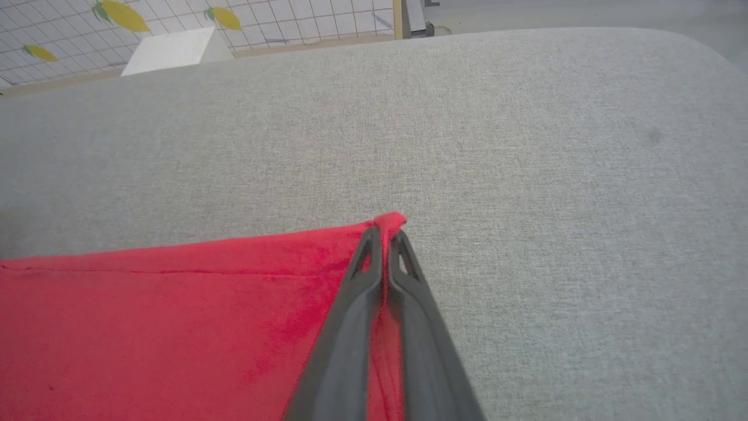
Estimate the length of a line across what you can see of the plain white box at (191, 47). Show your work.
Actual size ≈ 24.3 cm
Edges: (132, 57), (224, 42)
Size in the image = √((224 - 132)² + (57 - 42)²) = 93 px
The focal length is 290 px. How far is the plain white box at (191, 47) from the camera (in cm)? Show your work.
Distance from the camera = focal length · actual size / size in the image = 290 · 24.3 / 93 = 75.8 cm
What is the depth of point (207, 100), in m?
0.26
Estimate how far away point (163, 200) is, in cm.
20.9
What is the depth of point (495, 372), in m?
0.14
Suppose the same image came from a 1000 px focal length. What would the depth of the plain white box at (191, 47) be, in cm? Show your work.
Distance from the camera = focal length · actual size / size in the image = 1000 · 24.3 / 93 = 261.3 cm
